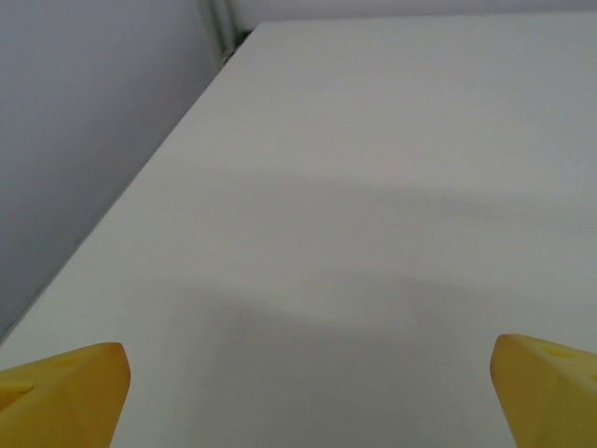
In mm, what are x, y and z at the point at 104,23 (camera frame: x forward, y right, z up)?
(325, -171, 180)

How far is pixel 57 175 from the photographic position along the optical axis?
294mm

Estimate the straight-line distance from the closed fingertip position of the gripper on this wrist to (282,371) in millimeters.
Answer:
82

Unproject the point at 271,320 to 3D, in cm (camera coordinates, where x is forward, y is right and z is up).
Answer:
(18.5, -1.2, -4.9)

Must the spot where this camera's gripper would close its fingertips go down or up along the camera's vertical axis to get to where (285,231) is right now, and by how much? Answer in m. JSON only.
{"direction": "up", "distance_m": 0.030}

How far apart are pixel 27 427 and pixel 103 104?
33.1 cm

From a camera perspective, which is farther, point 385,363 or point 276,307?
point 276,307

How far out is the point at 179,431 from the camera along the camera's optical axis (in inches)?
6.14

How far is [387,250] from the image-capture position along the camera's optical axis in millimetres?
205

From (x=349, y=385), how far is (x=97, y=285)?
153mm

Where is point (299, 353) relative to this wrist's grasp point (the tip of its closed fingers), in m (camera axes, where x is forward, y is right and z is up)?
(0.080, 0.000, -0.026)

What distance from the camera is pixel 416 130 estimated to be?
0.27 m

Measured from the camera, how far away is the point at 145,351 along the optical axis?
18.2cm

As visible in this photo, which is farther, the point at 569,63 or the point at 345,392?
the point at 569,63

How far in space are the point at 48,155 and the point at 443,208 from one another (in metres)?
0.30

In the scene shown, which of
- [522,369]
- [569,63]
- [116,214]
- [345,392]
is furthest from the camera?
[569,63]

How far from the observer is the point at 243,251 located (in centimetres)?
21.6

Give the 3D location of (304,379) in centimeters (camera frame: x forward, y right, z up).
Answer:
(16.4, 0.4, -7.0)

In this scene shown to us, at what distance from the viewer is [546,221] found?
0.20 metres

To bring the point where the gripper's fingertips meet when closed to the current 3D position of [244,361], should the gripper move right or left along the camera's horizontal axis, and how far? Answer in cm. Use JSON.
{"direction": "left", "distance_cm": 2.6}

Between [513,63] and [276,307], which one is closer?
[276,307]

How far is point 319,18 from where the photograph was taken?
43.3 centimetres

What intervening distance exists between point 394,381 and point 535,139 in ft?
0.65

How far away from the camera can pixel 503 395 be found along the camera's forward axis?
8.9 cm

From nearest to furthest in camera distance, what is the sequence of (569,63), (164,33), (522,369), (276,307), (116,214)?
(522,369), (276,307), (116,214), (569,63), (164,33)

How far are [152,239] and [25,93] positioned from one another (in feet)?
0.51

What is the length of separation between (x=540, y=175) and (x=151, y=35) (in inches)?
15.00
